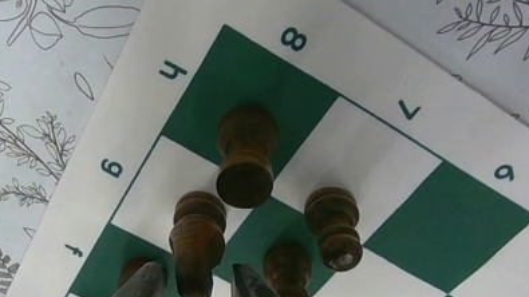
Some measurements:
Input: Estimate the distance between the fingertips and the board @ x=493, y=260. Answer in cm. Digits only.
Output: 9.8
Input: Estimate the distance between the fingertips and the dark brown pawn @ x=249, y=129. Answer in cm. Digits only.
Output: 4.4
